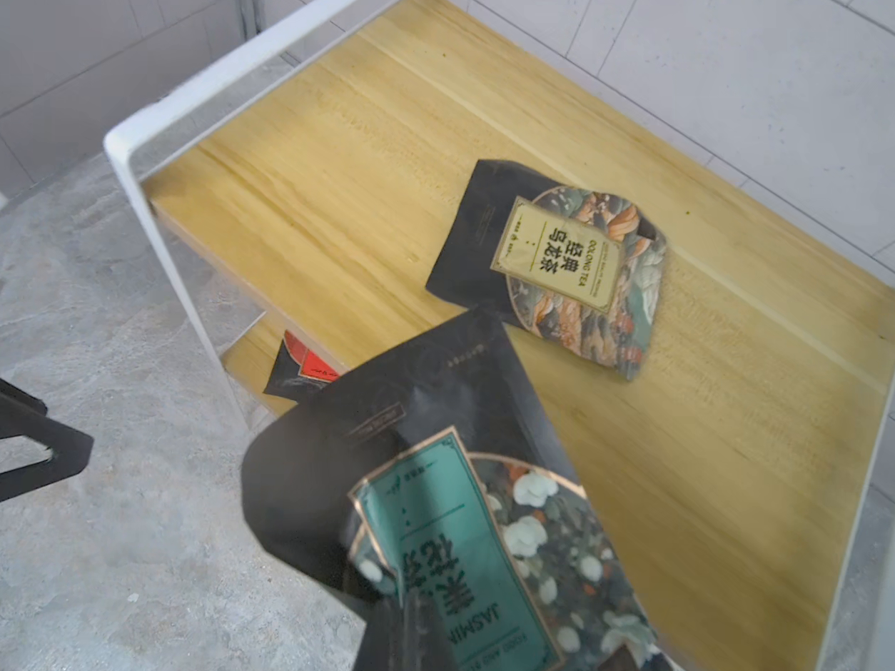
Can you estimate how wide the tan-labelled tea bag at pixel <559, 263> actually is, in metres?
0.089
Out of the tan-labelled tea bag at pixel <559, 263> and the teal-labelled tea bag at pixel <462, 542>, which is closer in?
teal-labelled tea bag
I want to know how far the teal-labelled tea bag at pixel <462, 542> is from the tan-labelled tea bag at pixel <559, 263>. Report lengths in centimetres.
13.3
